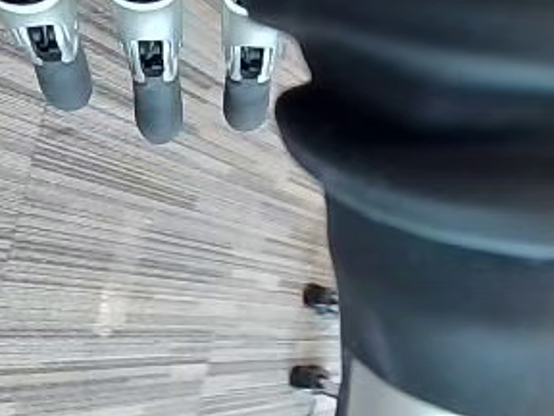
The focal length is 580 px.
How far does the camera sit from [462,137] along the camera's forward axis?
6.2 centimetres

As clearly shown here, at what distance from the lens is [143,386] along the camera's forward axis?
0.86 metres

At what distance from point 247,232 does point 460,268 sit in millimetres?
933

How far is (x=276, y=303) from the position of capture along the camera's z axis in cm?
111.4

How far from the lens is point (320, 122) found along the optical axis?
0.07m

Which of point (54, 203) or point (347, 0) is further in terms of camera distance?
point (54, 203)

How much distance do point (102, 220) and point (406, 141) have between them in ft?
2.34

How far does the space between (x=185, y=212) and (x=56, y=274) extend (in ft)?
0.75

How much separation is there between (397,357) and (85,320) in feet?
2.40

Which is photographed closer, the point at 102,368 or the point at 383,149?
the point at 383,149

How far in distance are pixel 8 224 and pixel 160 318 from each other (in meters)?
0.31

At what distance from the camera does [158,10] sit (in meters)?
0.14

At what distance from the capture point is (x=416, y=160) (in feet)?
0.20

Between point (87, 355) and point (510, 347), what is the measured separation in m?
0.77

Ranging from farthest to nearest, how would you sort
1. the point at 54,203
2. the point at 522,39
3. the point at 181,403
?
the point at 181,403 > the point at 54,203 > the point at 522,39

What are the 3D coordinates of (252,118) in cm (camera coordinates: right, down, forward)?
(-0.9, -3.3, 22.1)

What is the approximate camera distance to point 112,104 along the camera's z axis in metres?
0.71

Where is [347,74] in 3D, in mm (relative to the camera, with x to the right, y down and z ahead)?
(8, -15, 66)

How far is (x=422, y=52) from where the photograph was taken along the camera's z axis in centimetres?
5.7

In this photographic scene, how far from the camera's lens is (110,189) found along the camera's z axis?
739mm

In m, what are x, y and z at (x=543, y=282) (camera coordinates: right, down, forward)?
(0.029, 0.008, 0.067)

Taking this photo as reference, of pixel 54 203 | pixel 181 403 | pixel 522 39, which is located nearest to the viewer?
pixel 522 39

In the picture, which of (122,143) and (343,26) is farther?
(122,143)
